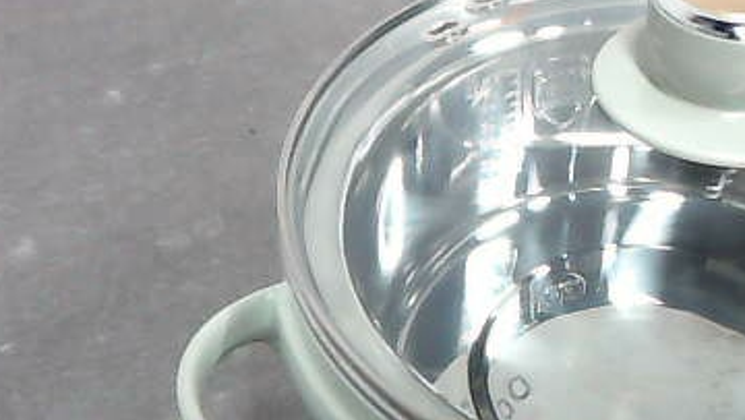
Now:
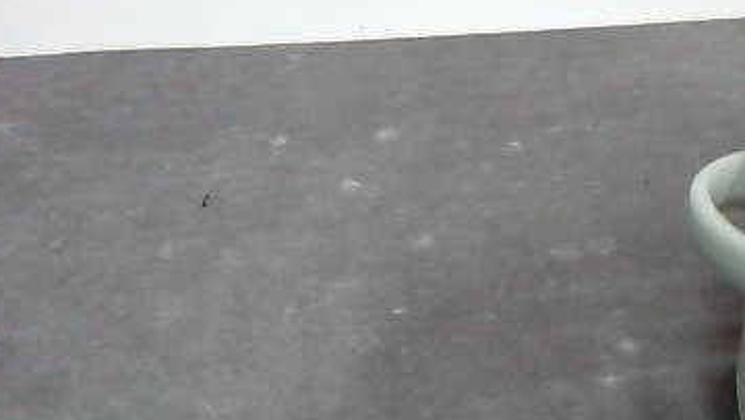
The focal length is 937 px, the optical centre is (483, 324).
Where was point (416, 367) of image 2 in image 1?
[32, 416]
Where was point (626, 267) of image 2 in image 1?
[233, 251]
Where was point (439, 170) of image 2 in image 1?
[33, 144]
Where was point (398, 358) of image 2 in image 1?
[11, 409]
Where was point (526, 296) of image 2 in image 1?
[137, 305]
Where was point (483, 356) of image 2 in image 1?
[98, 390]
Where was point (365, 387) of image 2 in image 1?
out of view
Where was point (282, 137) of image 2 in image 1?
out of view
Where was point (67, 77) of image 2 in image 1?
out of view
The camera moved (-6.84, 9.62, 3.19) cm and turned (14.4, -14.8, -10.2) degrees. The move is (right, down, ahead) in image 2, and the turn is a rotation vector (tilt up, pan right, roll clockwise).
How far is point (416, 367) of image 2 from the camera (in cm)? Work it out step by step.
Same point in image 1: (32, 416)
Lens distortion: small
Without the rotation = (32, 416) rotated by (-14.4, 14.8, 10.2) degrees = (260, 586)
Shift in y = 586 - 367 = 219 px
Pixels from centre = 586 - 324 = 262 px
Depth = (focal length * move down - pixels from centre * move ahead) / shift = (937 * 9.62 - 262 * 3.19) / 219 = (9013.94 - 835.78) / 219 = 8178.16 / 219 = 37.3 cm
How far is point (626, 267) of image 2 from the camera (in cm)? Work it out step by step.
Same point in image 1: (233, 251)
Lens distortion: small
Without the rotation = (233, 251) rotated by (-14.4, 14.8, 10.2) degrees = (475, 466)
Shift in y = 466 - 267 = 199 px
Pixels from centre = 466 - 324 = 142 px
Depth = (focal length * move down - pixels from centre * move ahead) / shift = (937 * 9.62 - 142 * 3.19) / 199 = (9013.94 - 452.98) / 199 = 8560.96 / 199 = 43.0 cm
